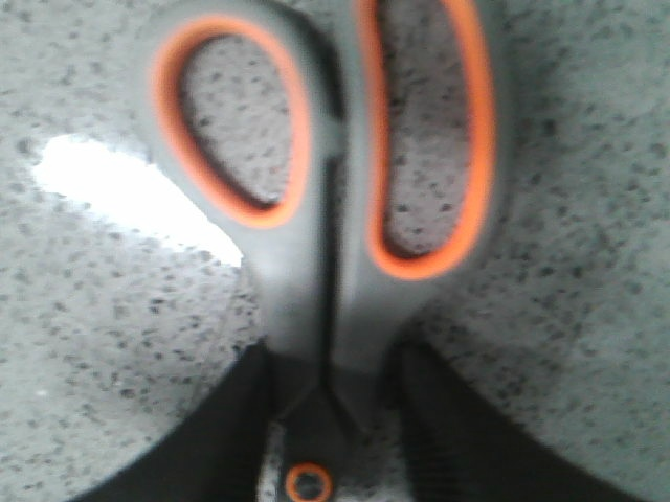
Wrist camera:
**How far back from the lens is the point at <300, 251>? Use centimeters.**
9.9 centimeters

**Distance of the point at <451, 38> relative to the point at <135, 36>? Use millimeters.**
62 millimeters

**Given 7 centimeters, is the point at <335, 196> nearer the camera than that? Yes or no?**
No

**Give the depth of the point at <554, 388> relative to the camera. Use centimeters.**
11.7 centimeters

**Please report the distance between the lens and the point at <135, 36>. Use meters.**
0.103 meters

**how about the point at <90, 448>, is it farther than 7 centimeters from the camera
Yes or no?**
Yes

